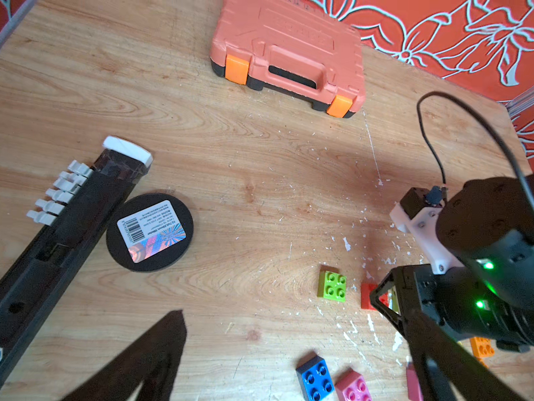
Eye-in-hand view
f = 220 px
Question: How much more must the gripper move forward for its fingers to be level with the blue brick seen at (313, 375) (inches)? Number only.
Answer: 2.9

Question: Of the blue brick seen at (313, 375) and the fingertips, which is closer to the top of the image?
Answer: the fingertips

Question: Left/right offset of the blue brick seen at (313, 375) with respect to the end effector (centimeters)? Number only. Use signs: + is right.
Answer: +2.2

